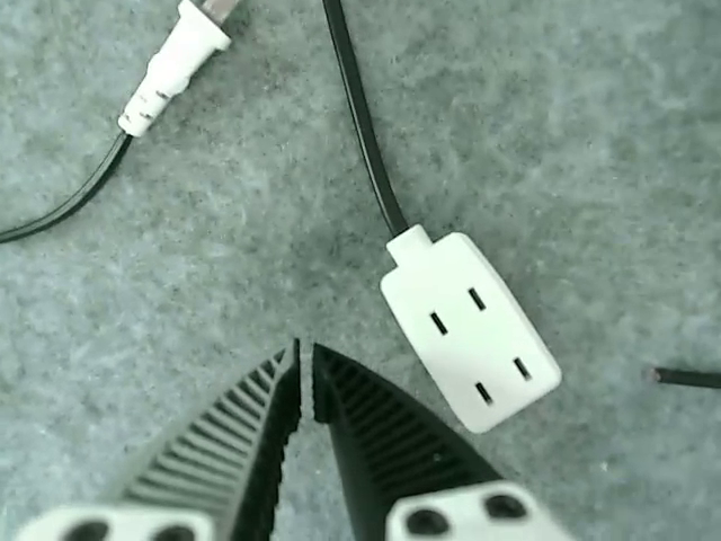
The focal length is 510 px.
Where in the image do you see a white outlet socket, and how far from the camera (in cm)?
[471,330], 12.2 cm

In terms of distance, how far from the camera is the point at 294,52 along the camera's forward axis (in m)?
0.119

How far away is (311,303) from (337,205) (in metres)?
0.025

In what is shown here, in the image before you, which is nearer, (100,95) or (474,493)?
(474,493)

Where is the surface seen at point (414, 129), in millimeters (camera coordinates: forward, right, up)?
(124, 16, 33)

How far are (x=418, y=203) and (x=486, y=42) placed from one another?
0.040 metres

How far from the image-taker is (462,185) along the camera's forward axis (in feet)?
0.415

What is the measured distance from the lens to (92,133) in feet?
0.400

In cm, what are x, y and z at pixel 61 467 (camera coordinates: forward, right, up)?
(13.1, -7.3, -5.1)

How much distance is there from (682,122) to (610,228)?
0.030 meters

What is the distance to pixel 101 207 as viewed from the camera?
124 mm

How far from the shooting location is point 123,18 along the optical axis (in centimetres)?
11.8

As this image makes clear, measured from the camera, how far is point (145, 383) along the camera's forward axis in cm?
12.8

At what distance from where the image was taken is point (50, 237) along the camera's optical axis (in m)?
0.125

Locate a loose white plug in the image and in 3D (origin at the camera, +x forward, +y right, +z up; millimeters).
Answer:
(180,56), at (113, -37, 46)

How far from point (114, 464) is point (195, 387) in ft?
0.095

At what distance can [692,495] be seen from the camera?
142 mm
